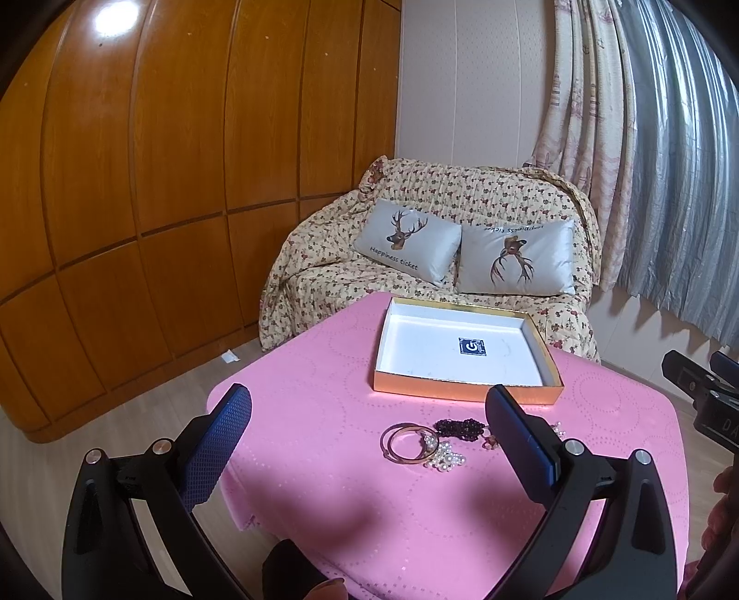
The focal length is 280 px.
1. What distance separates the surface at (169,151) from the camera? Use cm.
approx. 69.8 cm
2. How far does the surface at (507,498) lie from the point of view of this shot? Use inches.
approx. 9.1 in
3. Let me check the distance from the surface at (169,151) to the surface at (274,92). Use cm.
approx. 50.5 cm
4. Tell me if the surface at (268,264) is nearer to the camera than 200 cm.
yes
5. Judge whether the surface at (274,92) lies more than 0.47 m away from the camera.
yes
